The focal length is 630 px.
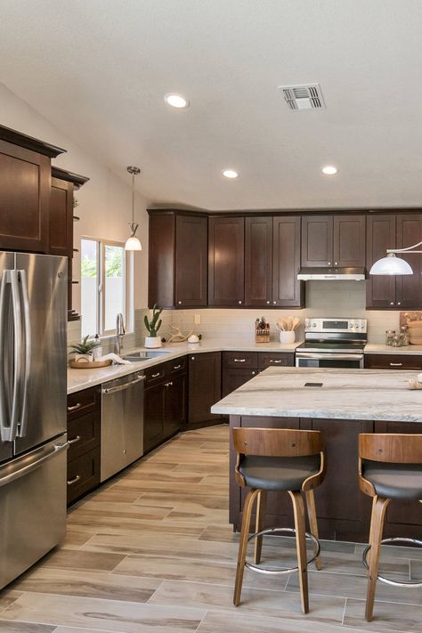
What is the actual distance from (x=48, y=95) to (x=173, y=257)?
2847mm

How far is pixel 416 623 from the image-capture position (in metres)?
2.88

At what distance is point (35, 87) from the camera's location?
4605 millimetres

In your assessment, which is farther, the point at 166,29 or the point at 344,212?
the point at 344,212

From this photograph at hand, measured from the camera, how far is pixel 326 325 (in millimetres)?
7559

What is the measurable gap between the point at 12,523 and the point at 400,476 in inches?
77.0

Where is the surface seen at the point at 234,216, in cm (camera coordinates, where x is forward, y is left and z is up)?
(752, -28, 118)

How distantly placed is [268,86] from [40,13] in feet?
5.16

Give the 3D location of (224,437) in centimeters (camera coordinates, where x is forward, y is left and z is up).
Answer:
(666, -14, -127)

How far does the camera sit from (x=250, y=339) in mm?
7859

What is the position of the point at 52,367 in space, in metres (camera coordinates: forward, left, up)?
(3.56, 0.89, -0.28)

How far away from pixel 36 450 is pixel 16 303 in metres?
0.84

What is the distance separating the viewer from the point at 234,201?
23.8ft

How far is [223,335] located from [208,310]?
365mm

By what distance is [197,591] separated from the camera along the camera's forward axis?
3205mm

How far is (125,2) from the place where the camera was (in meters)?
3.53

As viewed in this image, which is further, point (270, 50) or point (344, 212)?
point (344, 212)

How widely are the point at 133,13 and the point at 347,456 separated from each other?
2.85 meters

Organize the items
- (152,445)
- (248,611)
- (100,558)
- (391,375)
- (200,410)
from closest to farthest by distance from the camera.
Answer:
(248,611) < (100,558) < (391,375) < (152,445) < (200,410)

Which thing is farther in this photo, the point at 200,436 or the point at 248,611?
the point at 200,436

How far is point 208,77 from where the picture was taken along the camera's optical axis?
435 centimetres

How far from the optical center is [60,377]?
3.64 meters

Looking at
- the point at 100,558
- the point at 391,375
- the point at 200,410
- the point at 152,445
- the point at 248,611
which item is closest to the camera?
the point at 248,611
